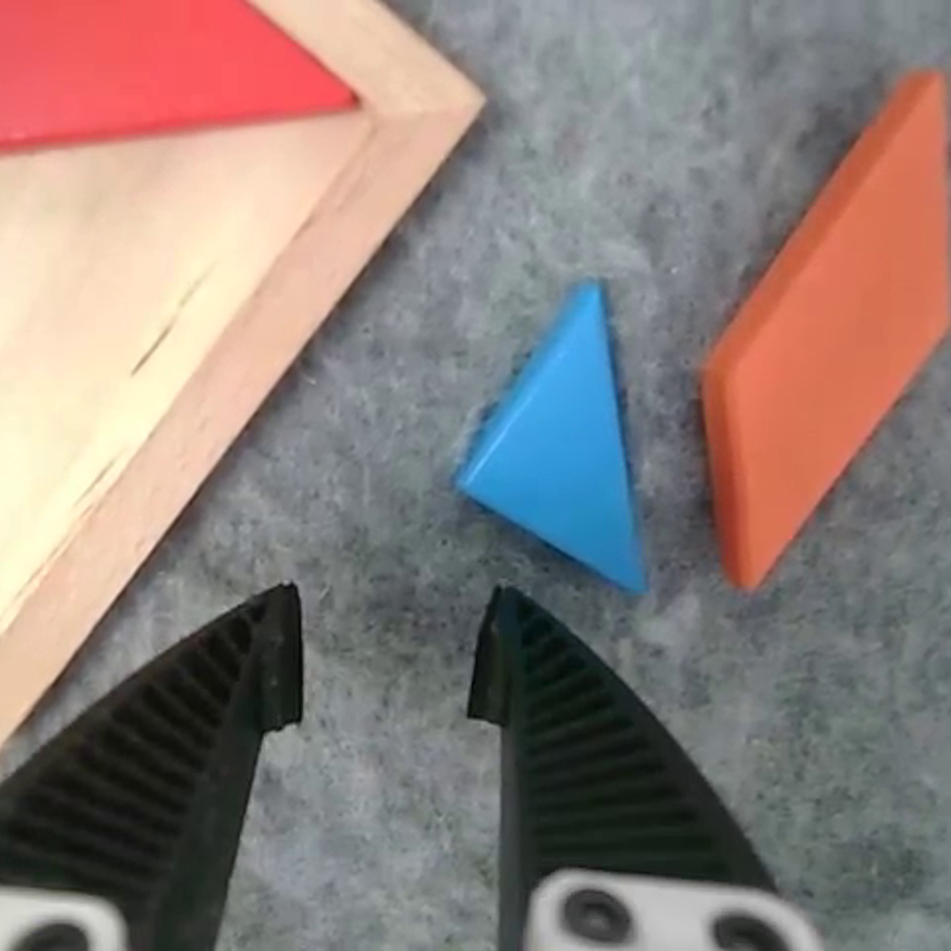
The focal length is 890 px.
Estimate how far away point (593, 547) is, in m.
0.132
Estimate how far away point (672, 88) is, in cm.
12.5
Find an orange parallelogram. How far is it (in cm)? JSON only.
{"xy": [825, 327], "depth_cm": 12.5}
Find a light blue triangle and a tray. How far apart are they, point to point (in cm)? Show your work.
Light blue triangle: at (567, 446), depth ≈ 12.8 cm
Tray: at (14, 357), depth ≈ 12.6 cm
Offset in the image plane ≈ 7.9 cm
Depth offset = 12.8 - 12.6 = 0.2 cm
Distance = √(offset in the image plane² + depth offset²) = √(7.9² + 0.2²) = 7.9 cm
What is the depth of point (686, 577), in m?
0.144
